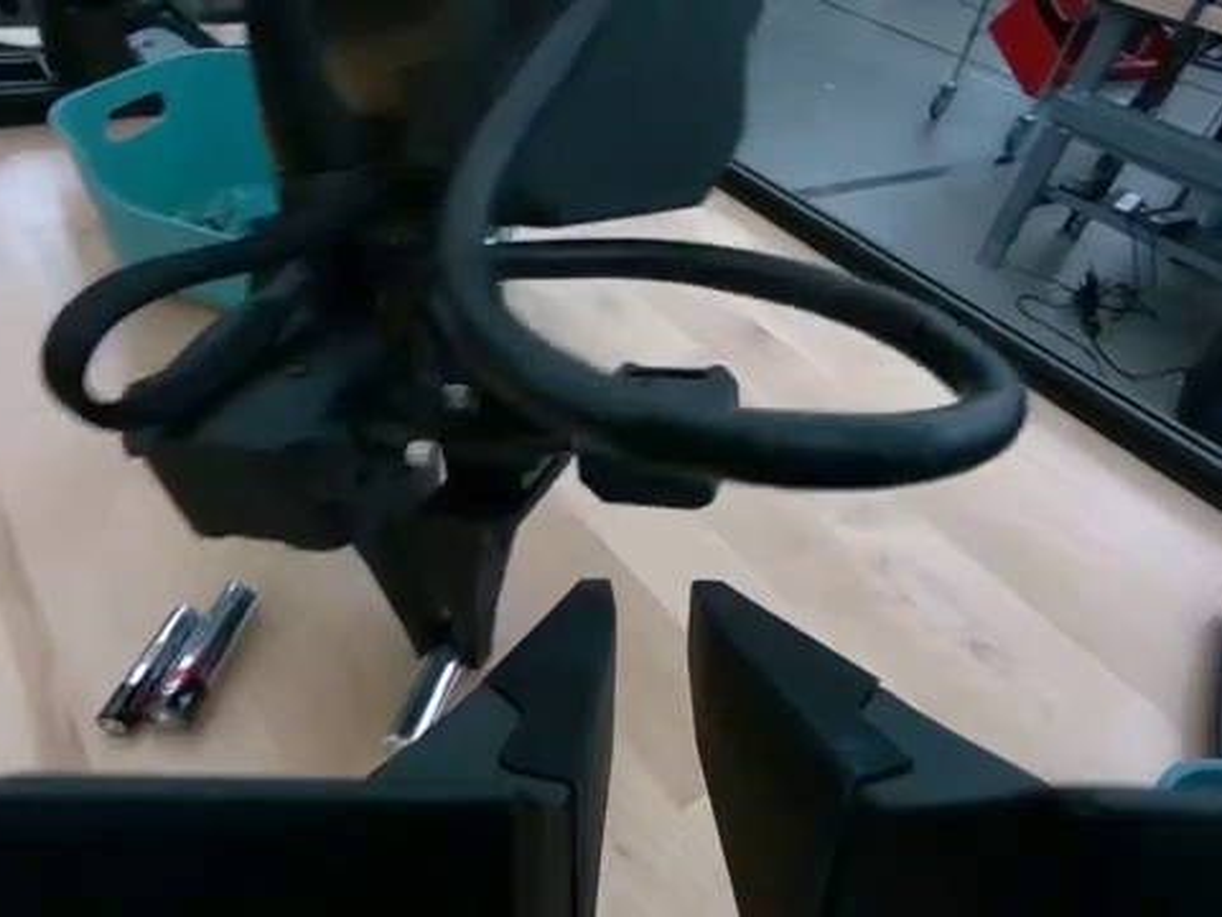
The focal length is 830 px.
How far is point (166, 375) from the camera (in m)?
0.185
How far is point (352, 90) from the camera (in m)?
0.164
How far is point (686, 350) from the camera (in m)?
0.448
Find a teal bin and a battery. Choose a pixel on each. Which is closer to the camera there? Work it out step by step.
Teal bin: pixel (182, 177), depth ≈ 44.7 cm
Battery: pixel (120, 714), depth ≈ 24.3 cm
Compare the depths: 24.3 < 44.7
Answer: battery
